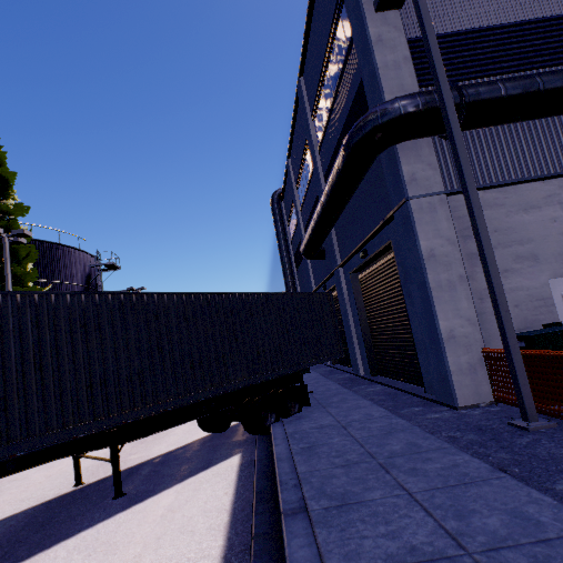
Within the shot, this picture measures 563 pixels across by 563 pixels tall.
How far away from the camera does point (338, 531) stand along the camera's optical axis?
12.2ft

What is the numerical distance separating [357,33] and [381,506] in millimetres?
11562

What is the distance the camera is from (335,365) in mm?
22177

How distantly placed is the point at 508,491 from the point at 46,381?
643 centimetres

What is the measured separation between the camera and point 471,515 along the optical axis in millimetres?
3695

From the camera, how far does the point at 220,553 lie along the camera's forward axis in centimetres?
404

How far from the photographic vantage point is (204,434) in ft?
33.2

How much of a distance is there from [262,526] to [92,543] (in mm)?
2473

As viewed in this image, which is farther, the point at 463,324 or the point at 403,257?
the point at 403,257

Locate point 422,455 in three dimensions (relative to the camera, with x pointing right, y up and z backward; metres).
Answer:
(2.12, -2.67, -5.48)

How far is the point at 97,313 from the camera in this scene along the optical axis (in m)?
6.22

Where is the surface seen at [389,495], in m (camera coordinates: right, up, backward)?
(1.30, -2.63, -4.35)

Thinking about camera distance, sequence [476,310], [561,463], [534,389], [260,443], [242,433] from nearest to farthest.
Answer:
[561,463] < [534,389] < [260,443] < [476,310] < [242,433]

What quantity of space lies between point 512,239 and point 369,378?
25.6 ft

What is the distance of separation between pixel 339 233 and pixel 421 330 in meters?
7.94

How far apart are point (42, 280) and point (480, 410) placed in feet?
88.8

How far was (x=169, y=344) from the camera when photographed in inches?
286

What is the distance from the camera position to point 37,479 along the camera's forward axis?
8.14 metres

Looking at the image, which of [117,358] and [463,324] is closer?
[117,358]

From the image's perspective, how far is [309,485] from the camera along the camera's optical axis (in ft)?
16.3

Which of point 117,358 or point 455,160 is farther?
point 455,160

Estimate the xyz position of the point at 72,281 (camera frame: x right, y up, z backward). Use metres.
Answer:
(-16.37, -0.06, -26.67)

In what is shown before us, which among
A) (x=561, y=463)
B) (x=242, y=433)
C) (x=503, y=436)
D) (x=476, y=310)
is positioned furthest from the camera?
(x=242, y=433)
